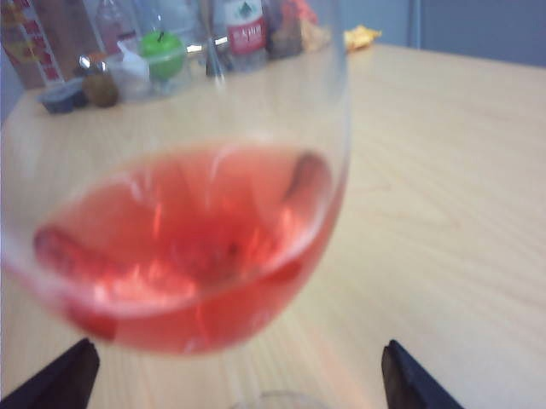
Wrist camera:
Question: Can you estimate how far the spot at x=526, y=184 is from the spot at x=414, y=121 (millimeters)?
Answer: They're about 183 mm apart.

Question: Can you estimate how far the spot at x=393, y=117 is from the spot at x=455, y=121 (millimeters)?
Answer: They're about 77 mm apart.

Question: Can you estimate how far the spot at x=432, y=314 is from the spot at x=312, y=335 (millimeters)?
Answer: They're about 70 mm apart.

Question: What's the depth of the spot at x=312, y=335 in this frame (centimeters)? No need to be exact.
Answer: The camera is 22 cm from the spot at x=312, y=335.

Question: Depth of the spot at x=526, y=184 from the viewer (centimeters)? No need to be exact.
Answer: 32 cm from the camera.

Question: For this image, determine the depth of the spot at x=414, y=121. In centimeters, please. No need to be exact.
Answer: Maybe 48 cm.

